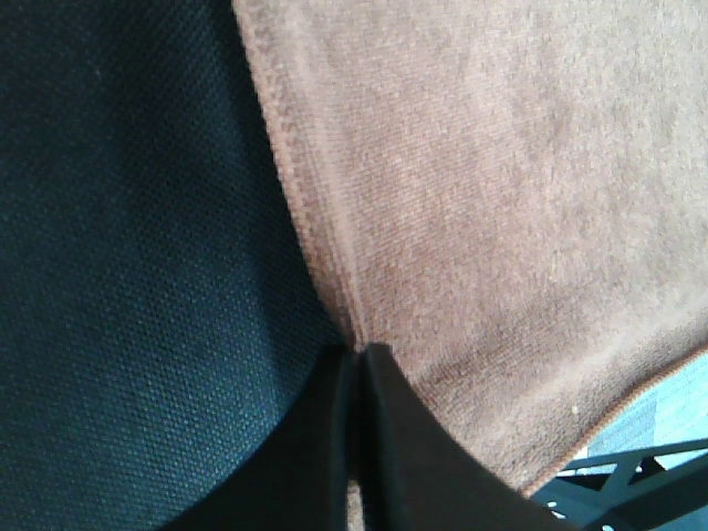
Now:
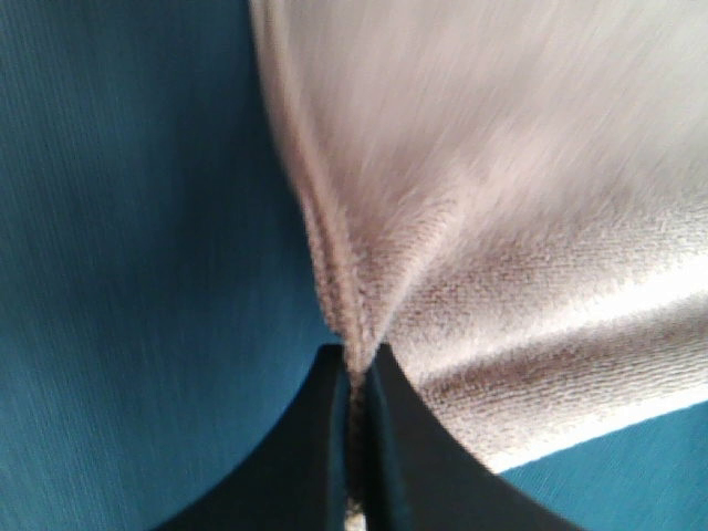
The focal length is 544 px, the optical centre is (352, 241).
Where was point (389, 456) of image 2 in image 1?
on the gripper
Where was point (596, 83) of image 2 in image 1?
out of view
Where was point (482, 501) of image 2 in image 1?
on the gripper
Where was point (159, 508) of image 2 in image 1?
out of view
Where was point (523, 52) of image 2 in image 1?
out of view
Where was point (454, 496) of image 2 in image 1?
on the gripper
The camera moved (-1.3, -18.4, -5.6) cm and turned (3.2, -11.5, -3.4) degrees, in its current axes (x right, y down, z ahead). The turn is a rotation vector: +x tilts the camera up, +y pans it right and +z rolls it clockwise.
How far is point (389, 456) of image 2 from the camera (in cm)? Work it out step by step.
Match in image 1: it moves with the camera, so can't triangulate
Estimated depth ≈ 7.6 cm
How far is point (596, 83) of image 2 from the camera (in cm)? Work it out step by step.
Match in image 1: out of view, so can't triangulate
Estimated depth ≈ 16.9 cm
